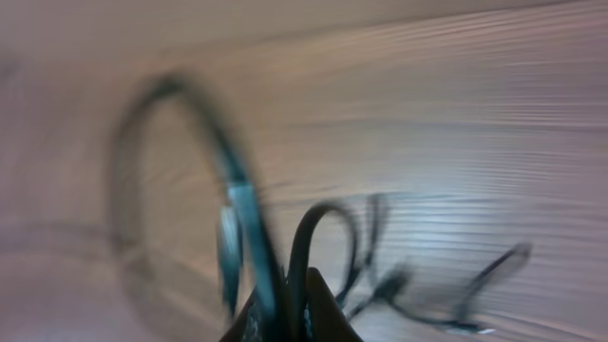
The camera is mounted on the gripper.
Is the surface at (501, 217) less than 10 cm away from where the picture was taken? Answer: no
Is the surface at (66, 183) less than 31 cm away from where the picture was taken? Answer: no
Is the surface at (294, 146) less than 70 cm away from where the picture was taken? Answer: yes
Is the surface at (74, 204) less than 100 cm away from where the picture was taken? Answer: yes
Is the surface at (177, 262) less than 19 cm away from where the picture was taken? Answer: no
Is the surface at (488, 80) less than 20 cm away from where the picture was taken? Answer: no
